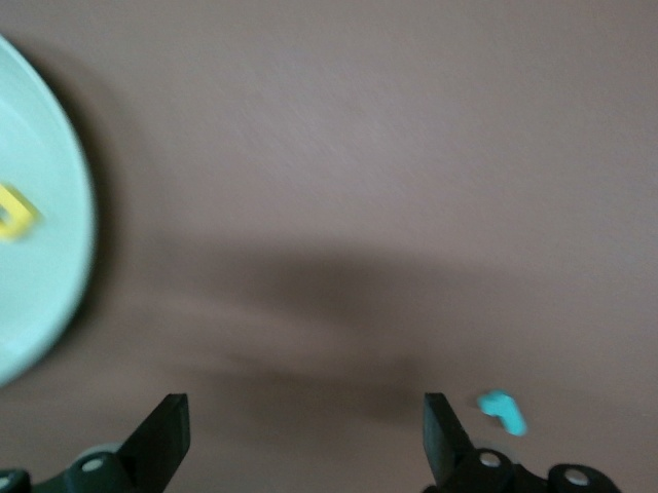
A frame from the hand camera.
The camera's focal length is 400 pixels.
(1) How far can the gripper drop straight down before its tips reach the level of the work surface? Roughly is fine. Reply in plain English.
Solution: The drop is 6 cm.
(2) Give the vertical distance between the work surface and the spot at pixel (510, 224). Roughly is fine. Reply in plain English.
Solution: It's 0 cm up.
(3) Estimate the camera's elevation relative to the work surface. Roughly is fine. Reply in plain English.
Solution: It's 21 cm up.
